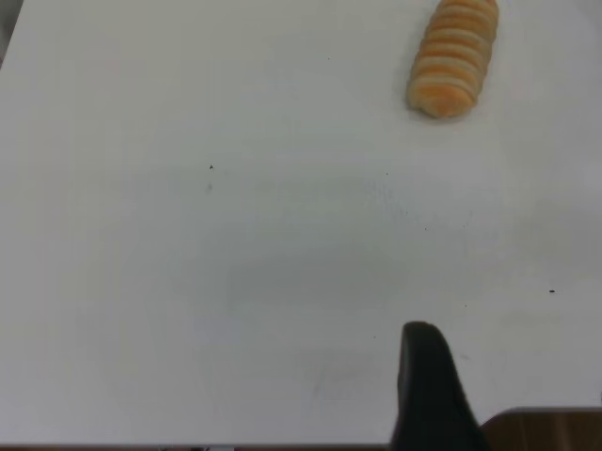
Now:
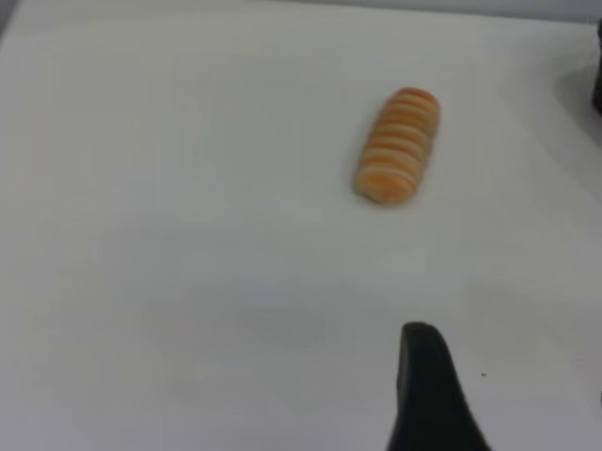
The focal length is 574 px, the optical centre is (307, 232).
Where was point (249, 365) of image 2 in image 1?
[307, 290]
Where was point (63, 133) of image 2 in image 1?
[104, 65]
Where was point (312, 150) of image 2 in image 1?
[361, 66]
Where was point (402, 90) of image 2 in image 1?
out of view
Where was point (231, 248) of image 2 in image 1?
[282, 173]
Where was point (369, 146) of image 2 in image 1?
[422, 54]
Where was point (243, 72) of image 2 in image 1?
out of view
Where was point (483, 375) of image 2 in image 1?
[553, 292]
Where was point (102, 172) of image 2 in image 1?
[147, 102]
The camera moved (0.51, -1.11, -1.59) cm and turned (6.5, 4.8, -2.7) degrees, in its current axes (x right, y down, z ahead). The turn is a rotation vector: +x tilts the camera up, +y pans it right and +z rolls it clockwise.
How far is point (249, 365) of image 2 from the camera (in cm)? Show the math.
In image 1: (307, 290)
Lens distortion: small
Without the rotation = (307, 290) rotated by (-6.5, -4.8, 2.7) degrees = (254, 356)
Parallax in y = 356 - 365 = -9 px, too small to triangulate
Depth ≈ 45.7 cm
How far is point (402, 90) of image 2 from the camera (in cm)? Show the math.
In image 1: out of view, so can't triangulate
Depth ≈ 60.1 cm
